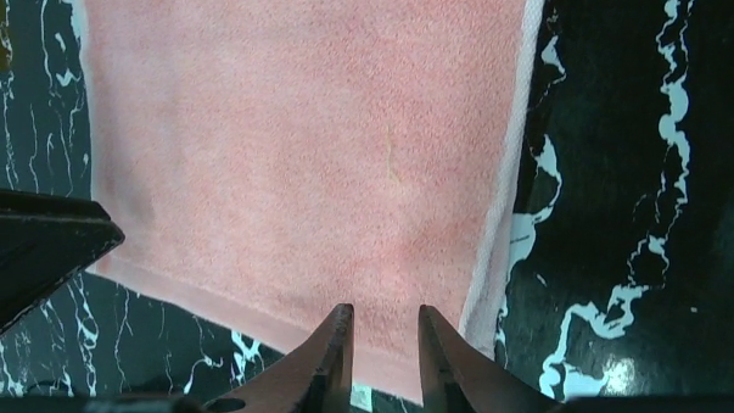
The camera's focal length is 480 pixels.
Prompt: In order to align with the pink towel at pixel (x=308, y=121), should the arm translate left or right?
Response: Left

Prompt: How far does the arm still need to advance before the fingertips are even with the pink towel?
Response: ~87 millimetres

